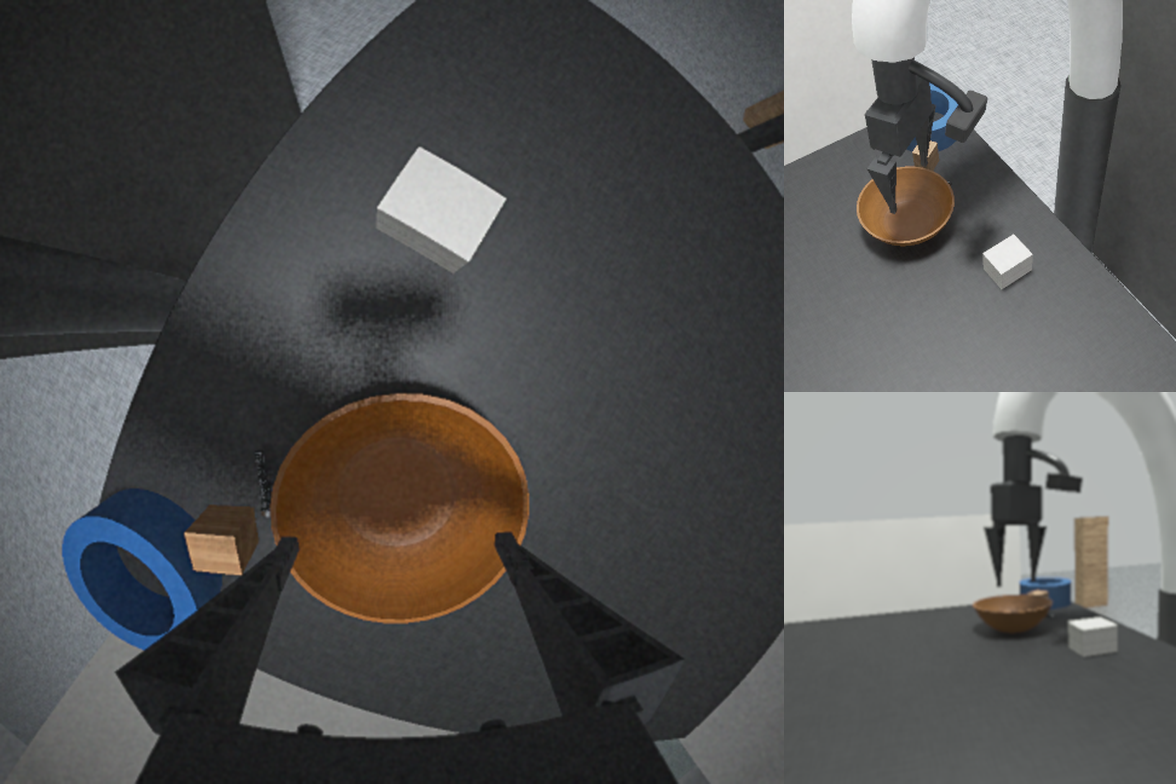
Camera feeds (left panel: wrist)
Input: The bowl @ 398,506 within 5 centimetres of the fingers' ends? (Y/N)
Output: N
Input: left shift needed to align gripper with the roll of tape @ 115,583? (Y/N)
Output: Y
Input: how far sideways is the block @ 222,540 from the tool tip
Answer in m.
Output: The off-center distance of the block @ 222,540 from the gripper centerline is 0.095 metres to the left.
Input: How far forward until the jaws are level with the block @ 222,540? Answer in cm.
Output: In the gripper's forward direction, the gap from the tips to the block @ 222,540 measures 3.2 centimetres.
